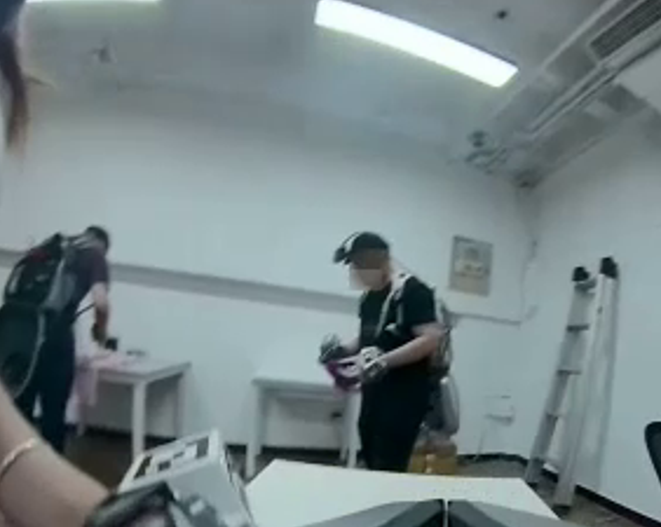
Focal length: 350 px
less depth (the grey stepladder vs the spot at pixel [263, 282]): The grey stepladder.
